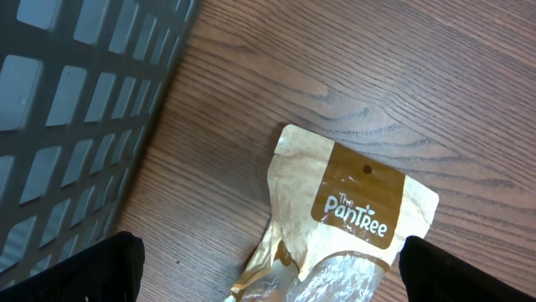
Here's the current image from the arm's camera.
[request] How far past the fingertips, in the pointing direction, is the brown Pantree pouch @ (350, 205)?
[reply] 0.099 m
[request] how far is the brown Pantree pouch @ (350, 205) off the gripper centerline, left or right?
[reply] 0.064 m to the right
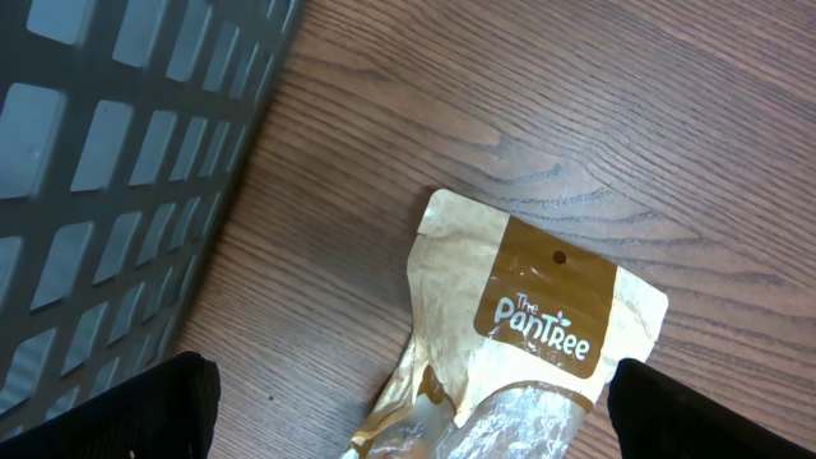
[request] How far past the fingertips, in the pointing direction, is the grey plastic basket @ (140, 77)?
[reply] 0.048 m
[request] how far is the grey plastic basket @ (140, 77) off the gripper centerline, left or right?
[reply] 0.073 m to the left
